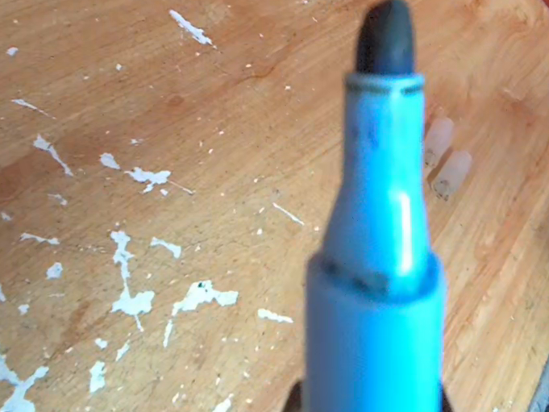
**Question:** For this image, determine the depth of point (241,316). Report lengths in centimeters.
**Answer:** roughly 28.0 centimeters

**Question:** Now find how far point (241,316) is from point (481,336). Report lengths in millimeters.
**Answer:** roughly 157 millimeters

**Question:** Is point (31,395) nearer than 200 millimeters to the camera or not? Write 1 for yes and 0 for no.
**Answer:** 0

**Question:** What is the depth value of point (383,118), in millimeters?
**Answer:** roughly 54 millimeters

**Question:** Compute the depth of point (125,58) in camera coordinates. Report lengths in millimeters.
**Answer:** roughly 293 millimeters

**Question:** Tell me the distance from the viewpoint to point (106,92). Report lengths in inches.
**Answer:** roughly 11.2 inches

